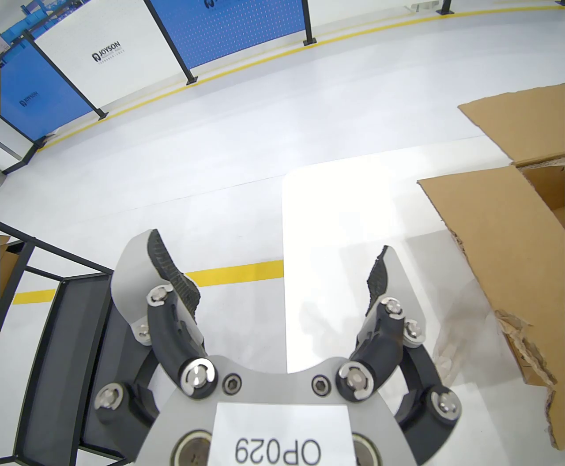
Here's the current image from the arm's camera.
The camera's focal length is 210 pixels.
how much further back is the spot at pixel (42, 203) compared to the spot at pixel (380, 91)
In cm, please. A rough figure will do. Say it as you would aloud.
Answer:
Forty-eight centimetres.
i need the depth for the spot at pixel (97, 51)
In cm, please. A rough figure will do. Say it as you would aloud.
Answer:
Two hundred seven centimetres.
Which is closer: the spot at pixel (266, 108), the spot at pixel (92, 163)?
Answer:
The spot at pixel (266, 108).
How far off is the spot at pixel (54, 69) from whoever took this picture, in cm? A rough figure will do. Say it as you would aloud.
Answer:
Two hundred fourteen centimetres.
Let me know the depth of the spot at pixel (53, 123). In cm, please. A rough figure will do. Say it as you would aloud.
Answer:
Two hundred sixty-nine centimetres.
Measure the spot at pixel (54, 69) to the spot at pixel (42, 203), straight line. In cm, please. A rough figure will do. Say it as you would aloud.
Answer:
One hundred sixty-two centimetres.
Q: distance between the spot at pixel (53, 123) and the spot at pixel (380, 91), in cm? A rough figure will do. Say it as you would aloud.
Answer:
Four hundred nine centimetres.
